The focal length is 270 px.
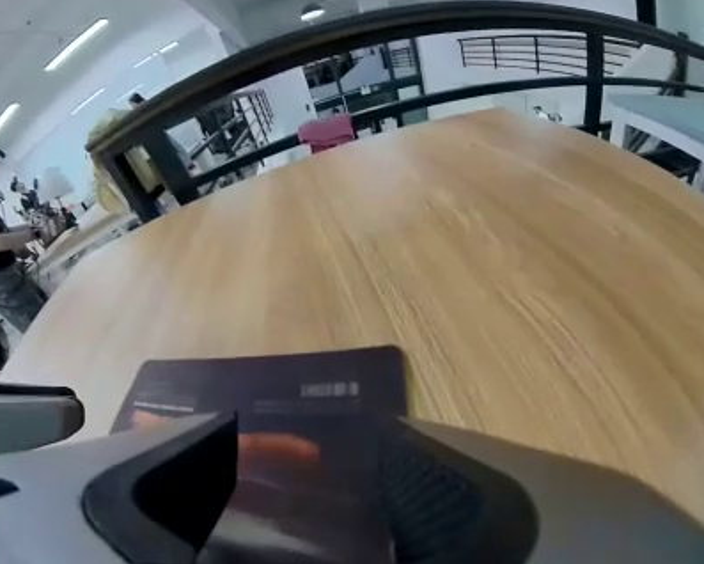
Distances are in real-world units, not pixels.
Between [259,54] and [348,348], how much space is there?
641 mm

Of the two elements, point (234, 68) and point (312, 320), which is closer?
point (312, 320)

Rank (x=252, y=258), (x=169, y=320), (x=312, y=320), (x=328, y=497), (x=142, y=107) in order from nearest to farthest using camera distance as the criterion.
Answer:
(x=328, y=497)
(x=312, y=320)
(x=169, y=320)
(x=252, y=258)
(x=142, y=107)

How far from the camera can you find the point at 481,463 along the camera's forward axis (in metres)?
0.059

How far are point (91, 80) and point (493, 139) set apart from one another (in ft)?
18.995

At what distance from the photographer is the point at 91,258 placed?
1.620 feet

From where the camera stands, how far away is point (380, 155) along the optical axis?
447mm

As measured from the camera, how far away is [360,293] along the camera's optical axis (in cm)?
21.9

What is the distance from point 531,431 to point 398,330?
0.101 metres

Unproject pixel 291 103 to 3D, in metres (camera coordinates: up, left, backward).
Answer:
(4.150, 1.242, -5.445)

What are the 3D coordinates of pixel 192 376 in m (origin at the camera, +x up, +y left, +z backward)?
(-0.078, 0.127, -0.183)

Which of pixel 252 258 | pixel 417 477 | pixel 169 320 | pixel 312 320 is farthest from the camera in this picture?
pixel 252 258

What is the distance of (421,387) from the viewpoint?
0.153 m

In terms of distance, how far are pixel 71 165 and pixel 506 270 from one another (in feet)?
20.655

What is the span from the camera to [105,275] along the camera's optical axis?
38.2 cm

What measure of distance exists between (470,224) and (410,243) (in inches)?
2.54

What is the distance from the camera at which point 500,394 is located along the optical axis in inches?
5.51

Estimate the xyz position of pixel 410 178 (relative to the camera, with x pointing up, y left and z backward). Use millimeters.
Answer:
(139, -81, -354)

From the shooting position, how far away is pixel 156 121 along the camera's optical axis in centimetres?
48.0

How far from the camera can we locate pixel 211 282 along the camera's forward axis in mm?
278

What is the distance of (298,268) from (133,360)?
0.651 feet
